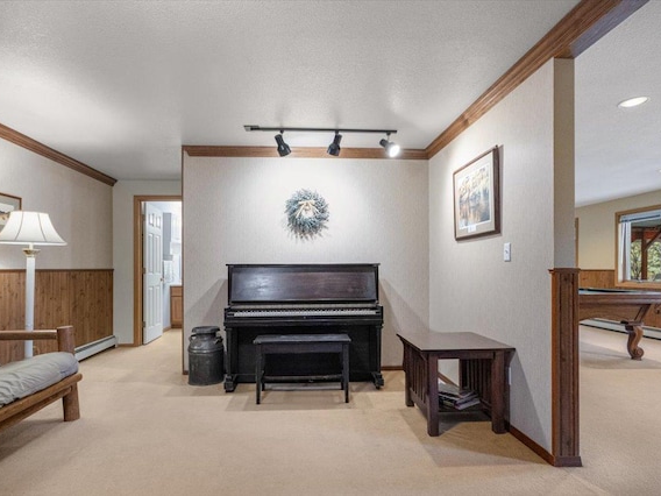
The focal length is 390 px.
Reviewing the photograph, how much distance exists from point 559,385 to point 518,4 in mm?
1897

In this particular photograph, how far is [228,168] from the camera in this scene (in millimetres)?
3863

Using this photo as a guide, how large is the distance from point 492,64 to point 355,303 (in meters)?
2.16

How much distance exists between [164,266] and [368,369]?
4693 millimetres

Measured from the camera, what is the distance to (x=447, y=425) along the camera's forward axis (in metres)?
2.64

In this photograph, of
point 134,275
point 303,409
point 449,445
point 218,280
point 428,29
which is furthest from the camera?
point 134,275

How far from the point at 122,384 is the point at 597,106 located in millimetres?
4663

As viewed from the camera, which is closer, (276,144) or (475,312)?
(475,312)

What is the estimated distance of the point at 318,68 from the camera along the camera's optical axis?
92.9 inches

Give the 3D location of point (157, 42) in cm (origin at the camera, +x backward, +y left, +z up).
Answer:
(-204, 93, 110)

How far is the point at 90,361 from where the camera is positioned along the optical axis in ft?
14.4

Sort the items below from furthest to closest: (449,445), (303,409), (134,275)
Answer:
1. (134,275)
2. (303,409)
3. (449,445)

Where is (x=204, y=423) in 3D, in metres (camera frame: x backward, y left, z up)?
(-2.66, 0.88, -1.22)

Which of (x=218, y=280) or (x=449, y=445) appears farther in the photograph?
(x=218, y=280)

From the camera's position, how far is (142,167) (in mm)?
4605

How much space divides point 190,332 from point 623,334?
6.55 m

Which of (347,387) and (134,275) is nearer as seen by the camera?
(347,387)

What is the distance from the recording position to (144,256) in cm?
531

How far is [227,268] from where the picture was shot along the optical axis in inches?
147

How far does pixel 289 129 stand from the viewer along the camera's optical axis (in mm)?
3341

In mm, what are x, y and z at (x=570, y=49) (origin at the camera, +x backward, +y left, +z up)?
(-2002, -1221, 1010)

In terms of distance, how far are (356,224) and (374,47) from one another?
79.1 inches

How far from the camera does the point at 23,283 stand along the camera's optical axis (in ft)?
11.7
